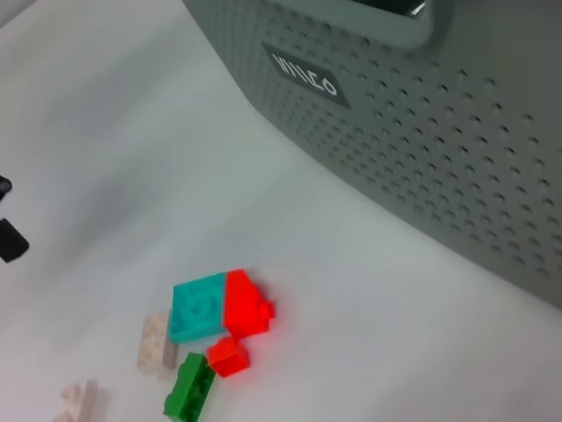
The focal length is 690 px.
Judged by actual dimensions rather than image size, the smaller of the red block at x=227, y=358 and the teal block at x=197, y=298 is the red block.
direction to move the red block at x=227, y=358 to reach the grey-green storage bin at x=470, y=118, left or right: right
Left/right direction to push the teal block at x=197, y=298 to the grey-green storage bin at x=470, y=118: right.
toward the grey-green storage bin at x=470, y=118, the camera-relative depth direction for the red block at x=227, y=358: closer
The answer for where the grey-green storage bin at x=470, y=118 is vertically in the image relative to the teal block at x=197, y=298 is up.
the grey-green storage bin at x=470, y=118 is the destination; in depth from the camera, the teal block at x=197, y=298 goes closer
The answer for where the grey-green storage bin at x=470, y=118 is vertically in the image relative to the red block at x=227, y=358 is up.
